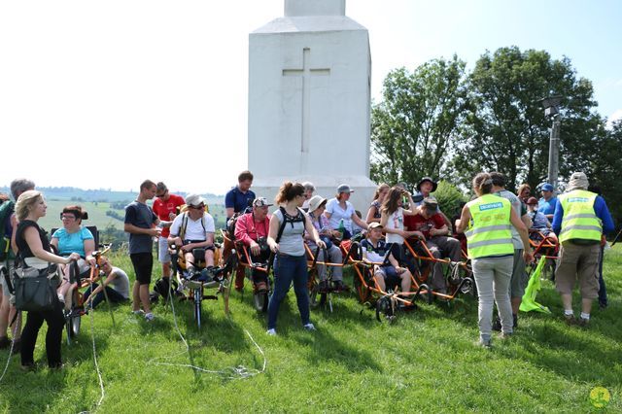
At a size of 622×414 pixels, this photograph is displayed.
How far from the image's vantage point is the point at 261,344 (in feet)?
17.0

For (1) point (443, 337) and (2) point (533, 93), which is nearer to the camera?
(1) point (443, 337)

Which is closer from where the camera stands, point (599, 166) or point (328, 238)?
point (328, 238)

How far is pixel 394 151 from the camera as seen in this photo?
33094mm

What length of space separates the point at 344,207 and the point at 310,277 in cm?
150

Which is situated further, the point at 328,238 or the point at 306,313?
the point at 328,238

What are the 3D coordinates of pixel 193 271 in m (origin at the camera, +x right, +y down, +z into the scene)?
(-1.43, 0.79, 5.78)

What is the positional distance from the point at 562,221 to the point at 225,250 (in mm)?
4718

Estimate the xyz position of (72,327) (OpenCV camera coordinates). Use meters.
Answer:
(-2.77, 1.41, 5.49)

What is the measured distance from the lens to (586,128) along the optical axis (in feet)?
95.3

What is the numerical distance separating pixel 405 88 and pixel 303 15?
25321 millimetres

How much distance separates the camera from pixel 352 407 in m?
3.84

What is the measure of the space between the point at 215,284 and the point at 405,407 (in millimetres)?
2718

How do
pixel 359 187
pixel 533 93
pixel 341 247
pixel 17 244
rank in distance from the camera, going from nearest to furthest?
pixel 17 244 < pixel 341 247 < pixel 359 187 < pixel 533 93

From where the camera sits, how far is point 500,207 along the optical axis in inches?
197

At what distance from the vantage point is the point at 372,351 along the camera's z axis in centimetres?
497

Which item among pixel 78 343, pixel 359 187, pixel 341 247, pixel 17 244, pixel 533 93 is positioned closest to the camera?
pixel 17 244

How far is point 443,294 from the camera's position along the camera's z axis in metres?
6.13

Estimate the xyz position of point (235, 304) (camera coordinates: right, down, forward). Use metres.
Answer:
(-1.08, 1.39, 6.75)

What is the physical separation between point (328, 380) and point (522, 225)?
2652mm

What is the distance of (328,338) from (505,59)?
2992 centimetres

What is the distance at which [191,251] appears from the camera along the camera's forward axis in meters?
6.22

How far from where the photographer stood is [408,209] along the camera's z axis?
738 centimetres
